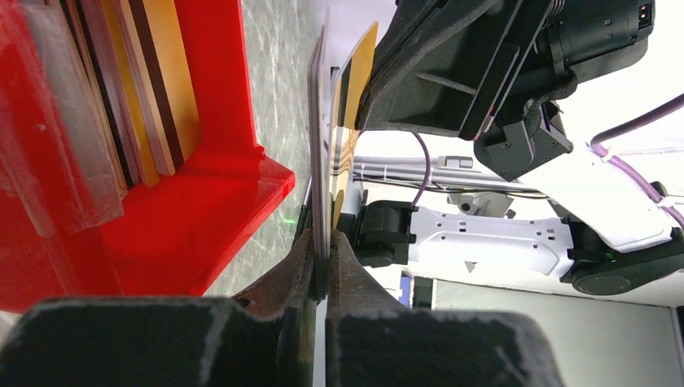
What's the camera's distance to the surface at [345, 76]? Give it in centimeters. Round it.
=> 11 cm
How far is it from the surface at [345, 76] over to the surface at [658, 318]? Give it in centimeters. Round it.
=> 365 cm
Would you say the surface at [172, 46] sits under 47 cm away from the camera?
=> yes
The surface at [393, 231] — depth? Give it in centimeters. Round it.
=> 47 cm
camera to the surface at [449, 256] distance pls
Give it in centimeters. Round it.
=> 46 cm
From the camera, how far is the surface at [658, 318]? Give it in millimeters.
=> 2659 mm
